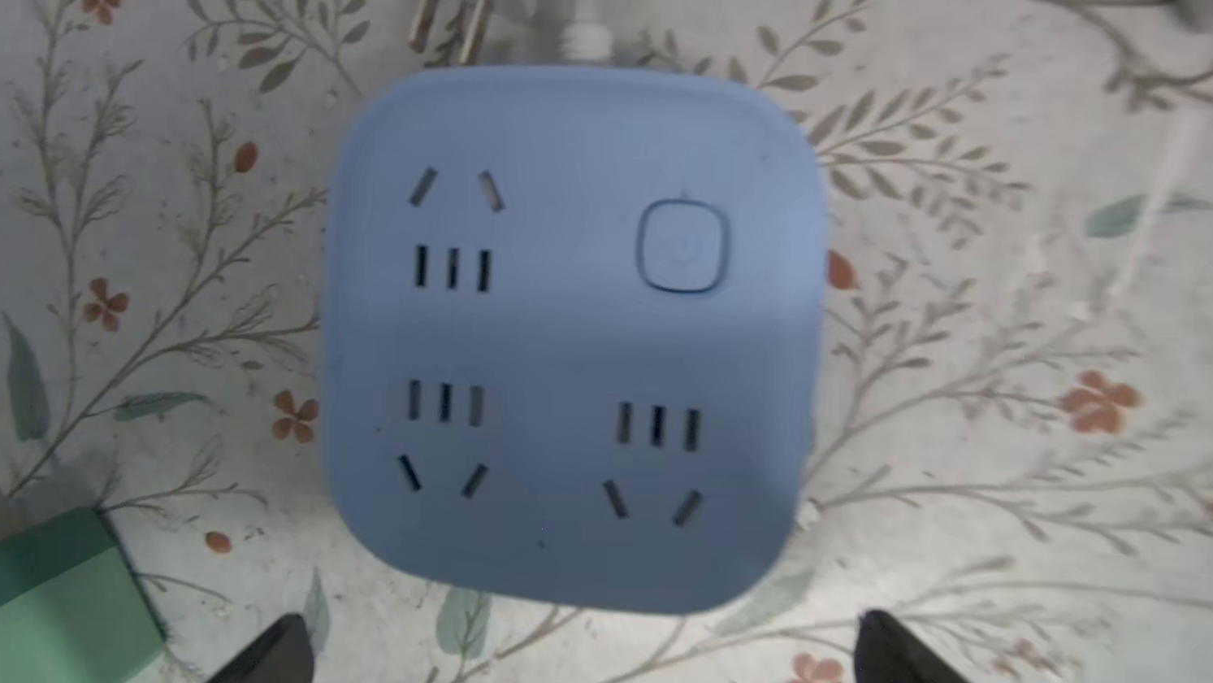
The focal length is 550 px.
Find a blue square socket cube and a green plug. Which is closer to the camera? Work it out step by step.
Blue square socket cube: at (574, 343), depth ≈ 10.6 cm
Green plug: at (33, 629), depth ≈ 13.2 cm
Depths: 10.6 < 13.2
Closer: blue square socket cube
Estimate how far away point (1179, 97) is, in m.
0.114
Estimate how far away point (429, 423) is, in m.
0.111
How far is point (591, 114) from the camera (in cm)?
10.2
